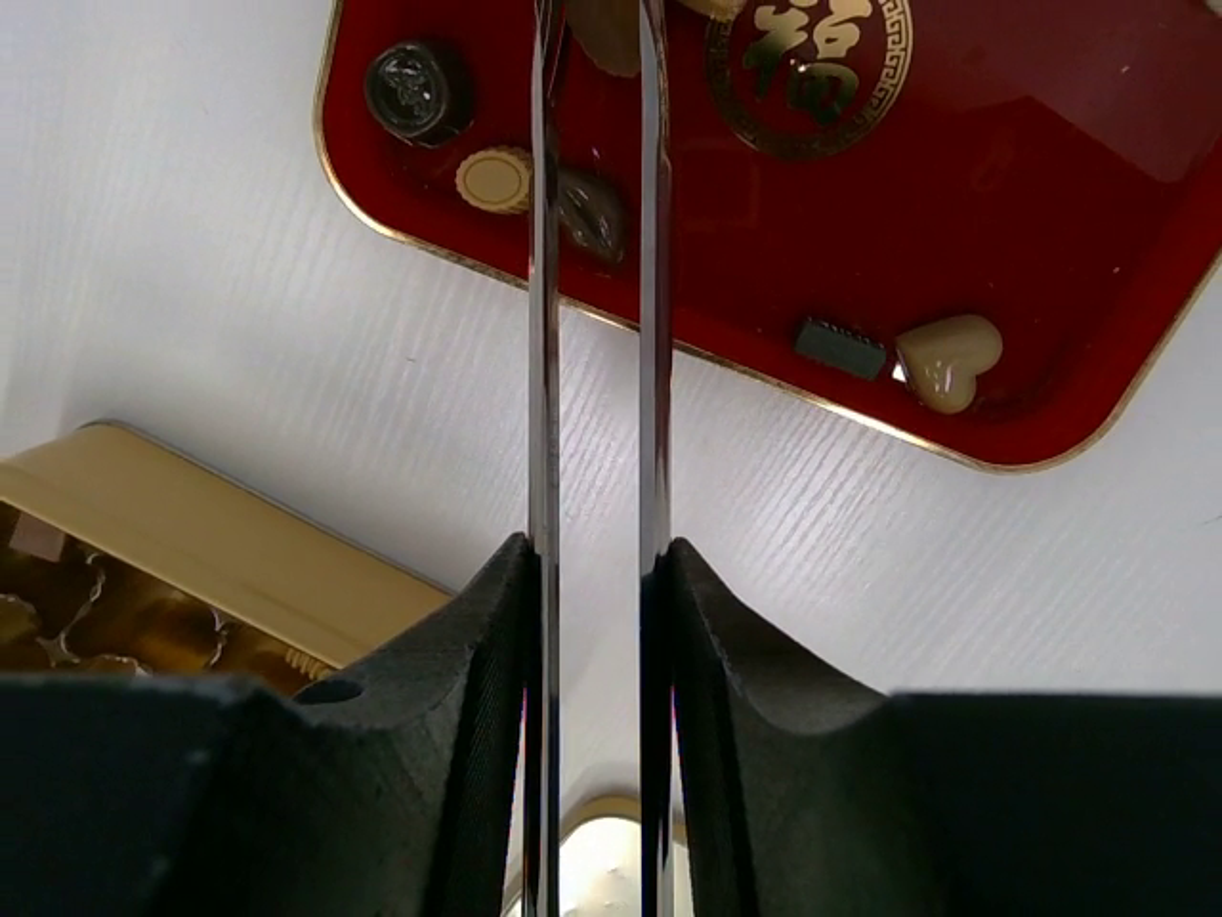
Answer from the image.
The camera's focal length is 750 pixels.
> Quick check: width of the cream heart @ (944, 354)? [metres] Format: JSON
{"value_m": 0.026}
> Quick one: depth of the red tray? [metres] Format: JSON
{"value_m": 0.204}
> Along the viewing direction, how far away is the cream heart @ (944, 354)? [metres] Format: JSON
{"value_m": 0.213}
> Any idea how far the cream heart @ (944, 354) is from the red tray @ (1016, 172)? [metres] Format: JSON
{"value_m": 0.052}
